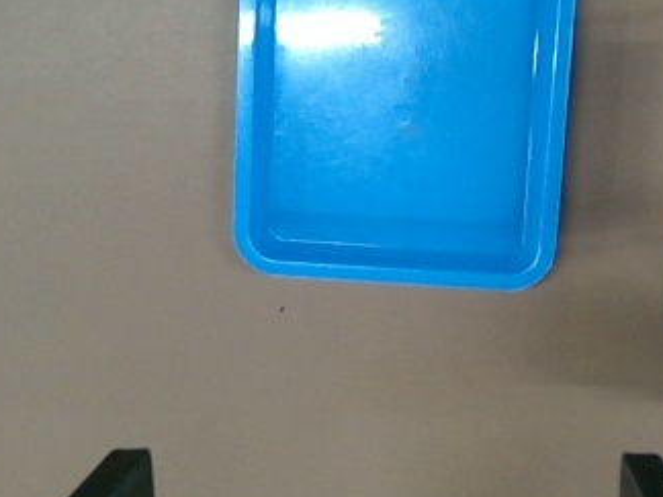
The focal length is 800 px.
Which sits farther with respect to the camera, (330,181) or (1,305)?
(1,305)

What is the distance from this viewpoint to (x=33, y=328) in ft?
2.424

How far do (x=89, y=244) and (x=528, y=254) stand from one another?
1.236 feet

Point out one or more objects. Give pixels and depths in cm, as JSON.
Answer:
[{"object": "tray", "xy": [400, 264], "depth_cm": 66.1}]

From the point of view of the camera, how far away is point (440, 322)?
0.684m

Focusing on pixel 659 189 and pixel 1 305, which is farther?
pixel 1 305

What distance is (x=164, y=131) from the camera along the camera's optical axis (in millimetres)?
686

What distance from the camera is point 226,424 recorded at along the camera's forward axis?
732 mm

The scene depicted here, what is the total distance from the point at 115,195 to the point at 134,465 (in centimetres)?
57.8

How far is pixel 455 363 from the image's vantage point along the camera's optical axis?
2.264 feet

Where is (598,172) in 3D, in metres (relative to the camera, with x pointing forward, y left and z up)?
(0.639, -0.223, 0.063)

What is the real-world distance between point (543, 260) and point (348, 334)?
0.181m

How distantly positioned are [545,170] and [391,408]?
0.817ft

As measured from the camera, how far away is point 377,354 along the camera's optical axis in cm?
69.9

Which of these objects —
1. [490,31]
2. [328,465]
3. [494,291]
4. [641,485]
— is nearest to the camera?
[641,485]

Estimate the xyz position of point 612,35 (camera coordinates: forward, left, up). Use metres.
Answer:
(0.616, -0.229, 0.174)

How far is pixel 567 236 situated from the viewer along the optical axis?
2.143 ft

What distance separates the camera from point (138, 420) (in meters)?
0.743
